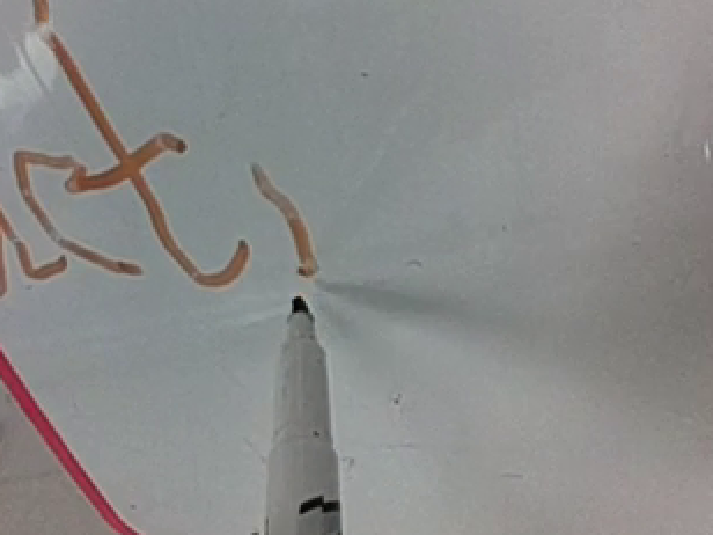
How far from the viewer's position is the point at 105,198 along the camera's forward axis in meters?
0.14

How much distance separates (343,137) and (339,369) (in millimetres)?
56

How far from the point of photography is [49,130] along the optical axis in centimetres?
13.8

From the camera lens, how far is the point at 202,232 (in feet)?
0.48

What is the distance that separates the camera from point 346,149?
12.8 cm

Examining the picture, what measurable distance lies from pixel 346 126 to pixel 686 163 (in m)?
0.06

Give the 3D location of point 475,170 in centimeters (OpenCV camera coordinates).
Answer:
(1.9, -1.5, 12.6)

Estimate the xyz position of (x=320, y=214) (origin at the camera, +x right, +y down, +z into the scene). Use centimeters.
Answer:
(-0.6, -0.9, 13.8)

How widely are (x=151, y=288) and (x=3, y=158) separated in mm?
40

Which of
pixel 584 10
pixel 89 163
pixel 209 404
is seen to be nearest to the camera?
pixel 584 10

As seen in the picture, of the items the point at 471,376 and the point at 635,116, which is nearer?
the point at 635,116

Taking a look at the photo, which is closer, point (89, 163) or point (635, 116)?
point (635, 116)

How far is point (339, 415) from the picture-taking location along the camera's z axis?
6.83 inches

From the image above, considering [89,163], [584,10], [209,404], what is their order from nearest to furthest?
[584,10], [89,163], [209,404]

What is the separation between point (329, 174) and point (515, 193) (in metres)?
0.03

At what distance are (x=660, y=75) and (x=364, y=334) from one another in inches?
2.96

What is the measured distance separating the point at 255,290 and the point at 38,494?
18.8cm

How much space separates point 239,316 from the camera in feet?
0.52

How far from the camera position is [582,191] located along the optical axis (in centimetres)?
12.5

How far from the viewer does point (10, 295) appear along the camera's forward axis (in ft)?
0.56

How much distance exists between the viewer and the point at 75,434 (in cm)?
20.5

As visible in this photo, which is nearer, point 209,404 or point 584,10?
point 584,10

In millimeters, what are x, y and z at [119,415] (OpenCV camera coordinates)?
(-59, 38, 193)
